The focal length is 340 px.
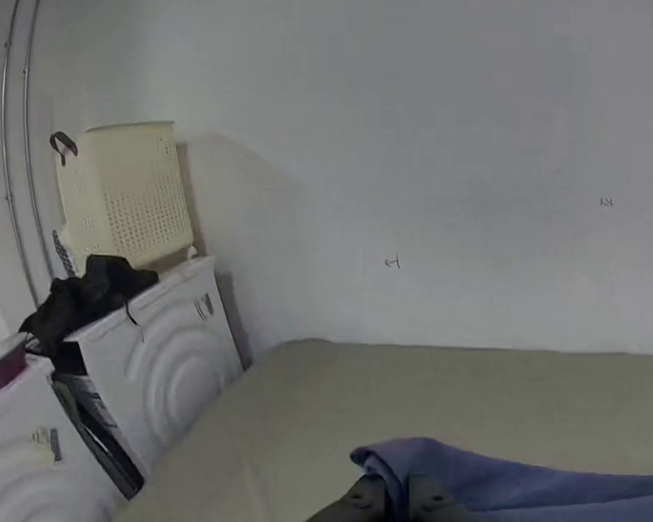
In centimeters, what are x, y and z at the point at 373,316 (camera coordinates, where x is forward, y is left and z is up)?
(111.3, -15.6, -18.4)

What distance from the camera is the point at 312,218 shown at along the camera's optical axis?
3.634 feet

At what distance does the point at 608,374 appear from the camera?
679 mm

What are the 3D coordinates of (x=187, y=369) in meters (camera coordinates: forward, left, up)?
(0.974, 0.444, -0.313)

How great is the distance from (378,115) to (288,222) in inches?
17.64

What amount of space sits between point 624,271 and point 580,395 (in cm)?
43.0

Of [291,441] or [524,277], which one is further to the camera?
[524,277]

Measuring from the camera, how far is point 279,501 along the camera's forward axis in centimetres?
53.0

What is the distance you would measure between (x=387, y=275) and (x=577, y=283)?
0.60 m

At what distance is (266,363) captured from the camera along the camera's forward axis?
3.512ft

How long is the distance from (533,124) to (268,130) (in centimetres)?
79.4

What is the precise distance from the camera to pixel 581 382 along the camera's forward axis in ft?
2.23

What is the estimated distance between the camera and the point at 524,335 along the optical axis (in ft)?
3.02

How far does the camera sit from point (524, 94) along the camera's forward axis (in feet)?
2.51

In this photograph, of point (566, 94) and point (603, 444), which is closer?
point (603, 444)

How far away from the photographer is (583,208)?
0.77 m

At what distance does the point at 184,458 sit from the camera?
2.250ft

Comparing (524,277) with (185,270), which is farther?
(185,270)

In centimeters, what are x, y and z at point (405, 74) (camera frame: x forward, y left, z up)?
(87.9, -19.3, 54.8)

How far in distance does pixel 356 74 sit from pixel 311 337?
89.9 cm

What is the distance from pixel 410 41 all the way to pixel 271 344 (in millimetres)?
1157

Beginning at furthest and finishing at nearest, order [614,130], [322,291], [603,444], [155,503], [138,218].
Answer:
[322,291] → [138,218] → [614,130] → [155,503] → [603,444]

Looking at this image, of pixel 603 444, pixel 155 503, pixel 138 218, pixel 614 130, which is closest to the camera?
pixel 603 444
